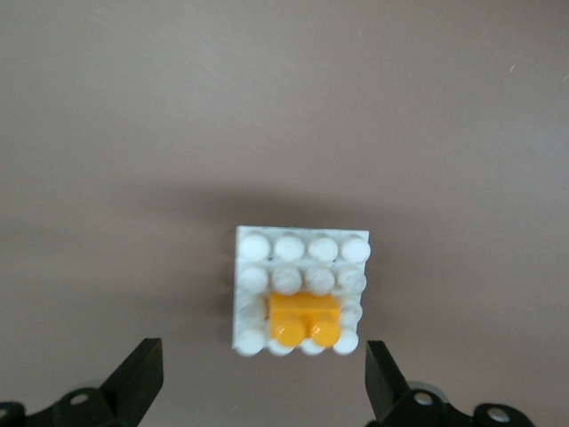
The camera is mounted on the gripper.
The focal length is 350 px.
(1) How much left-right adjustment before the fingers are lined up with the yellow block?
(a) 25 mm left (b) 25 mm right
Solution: (b)
